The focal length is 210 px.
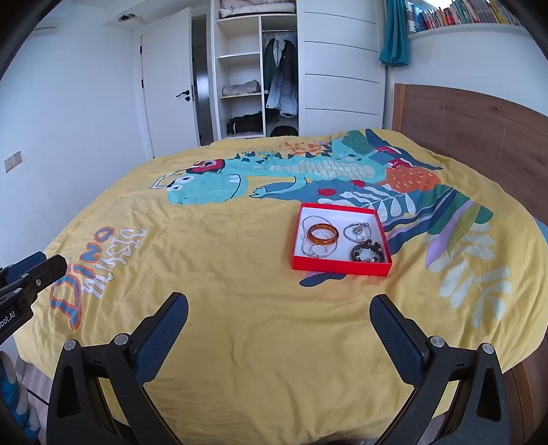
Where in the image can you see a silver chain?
[304, 239]

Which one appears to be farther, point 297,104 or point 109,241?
point 297,104

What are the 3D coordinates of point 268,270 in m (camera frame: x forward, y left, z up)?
(0.422, 0.011, -0.097)

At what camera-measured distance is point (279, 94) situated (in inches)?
59.39

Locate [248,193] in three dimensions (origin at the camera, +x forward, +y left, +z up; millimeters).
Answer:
(712, 87, 99)

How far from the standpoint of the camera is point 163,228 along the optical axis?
57.1cm

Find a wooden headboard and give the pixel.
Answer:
(482, 125)

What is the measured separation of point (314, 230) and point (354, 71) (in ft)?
5.197

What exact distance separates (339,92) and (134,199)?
5.293 feet

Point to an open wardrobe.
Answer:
[256,73]

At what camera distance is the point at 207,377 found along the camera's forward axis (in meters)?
0.241

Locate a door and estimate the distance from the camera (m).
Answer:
(170, 83), 1.647 m

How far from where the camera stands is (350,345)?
26.9 centimetres

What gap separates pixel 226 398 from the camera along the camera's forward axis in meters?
0.215

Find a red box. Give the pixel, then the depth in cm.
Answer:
(340, 265), 39.1 cm

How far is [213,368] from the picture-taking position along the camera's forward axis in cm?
25.5

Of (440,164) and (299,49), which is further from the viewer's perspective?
(299,49)

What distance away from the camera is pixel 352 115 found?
1.543 metres

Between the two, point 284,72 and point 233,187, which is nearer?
point 233,187

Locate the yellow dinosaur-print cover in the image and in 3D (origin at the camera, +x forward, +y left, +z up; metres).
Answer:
[239, 274], at (0.419, 0.070, -0.104)

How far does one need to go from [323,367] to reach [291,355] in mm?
52

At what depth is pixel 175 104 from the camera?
175.4 cm

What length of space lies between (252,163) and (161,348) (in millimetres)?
942
